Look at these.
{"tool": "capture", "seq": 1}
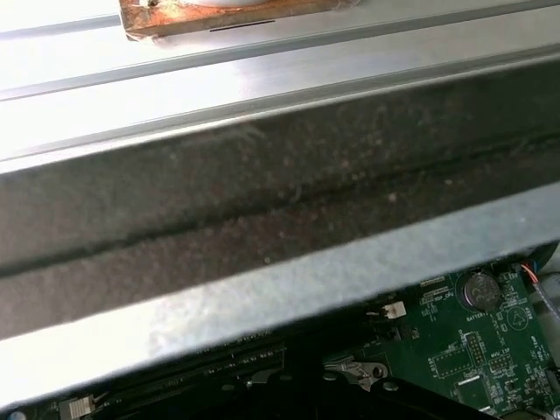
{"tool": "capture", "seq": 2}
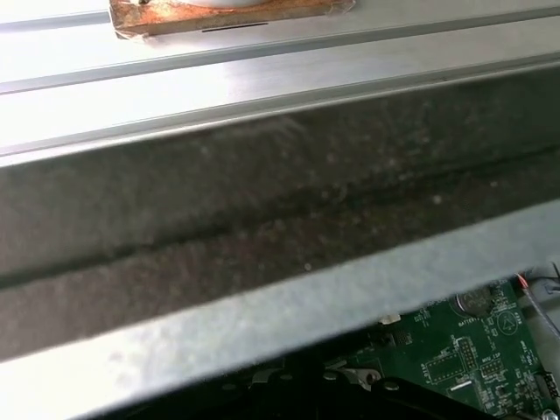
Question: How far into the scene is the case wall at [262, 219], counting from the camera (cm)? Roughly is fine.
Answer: Around 3 cm

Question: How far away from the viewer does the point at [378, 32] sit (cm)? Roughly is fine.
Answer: Around 24 cm

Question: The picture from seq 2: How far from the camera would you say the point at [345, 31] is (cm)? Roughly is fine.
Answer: Around 24 cm

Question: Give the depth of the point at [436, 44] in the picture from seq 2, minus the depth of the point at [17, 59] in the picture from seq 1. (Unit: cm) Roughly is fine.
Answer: 4 cm

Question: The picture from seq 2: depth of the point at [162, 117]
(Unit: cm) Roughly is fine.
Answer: Around 21 cm

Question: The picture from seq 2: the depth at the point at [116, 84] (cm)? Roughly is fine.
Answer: Around 21 cm

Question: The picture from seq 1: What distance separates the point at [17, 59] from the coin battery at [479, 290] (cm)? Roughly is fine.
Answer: Around 30 cm

